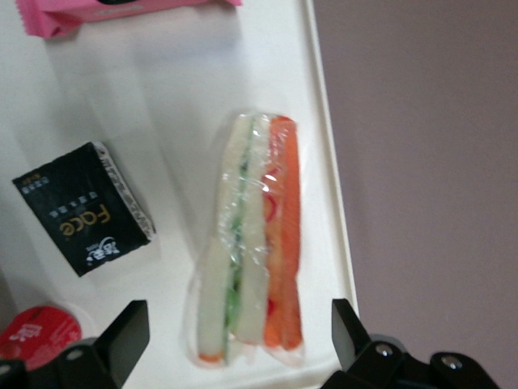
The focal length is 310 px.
- how to center the jaws on the red round lid seen at (36,332)? left or right, up or down, how much
Report lengths in centimeters.
- Left by 14.0 centimetres; down by 4.3 centimetres.
- how to center the jaws on the cream tray seen at (186,121)? left or right, up or down, how much
Report lengths in centimeters.
- Left by 4.3 centimetres; up by 9.5 centimetres.
- how to center the jaws on the black packet seen at (84,207)? left or right, up or down, how much
Report lengths in centimeters.
- Left by 10.0 centimetres; up by 4.1 centimetres.
- how to center the jaws on the sandwich seen at (252,243)? left or right, up or down, how much
Report lengths in centimeters.
- Right by 0.4 centimetres; up by 2.3 centimetres.
- find the forward offset of the red round lid seen at (36,332) from the fingertips along the gripper's pointing direction
Report lengths in centimeters.
- Approx. 4.3 centimetres.
- In gripper-forward terms, how far away is the black packet seen at (84,207) from the tips? Report lengths in centimeters.
- Approx. 4.0 centimetres.
- How far away does the cream tray seen at (186,121) sit from the point where this was shot? Report lengths in centimeters.
- Approx. 21.4 centimetres.
